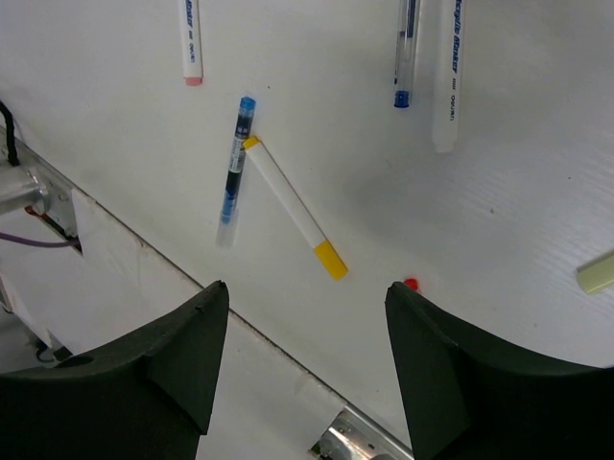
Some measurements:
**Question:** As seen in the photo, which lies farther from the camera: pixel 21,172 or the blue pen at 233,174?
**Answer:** Pixel 21,172.

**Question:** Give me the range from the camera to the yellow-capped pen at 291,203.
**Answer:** 0.277 meters.

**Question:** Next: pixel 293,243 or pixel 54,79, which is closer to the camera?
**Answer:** Pixel 293,243.

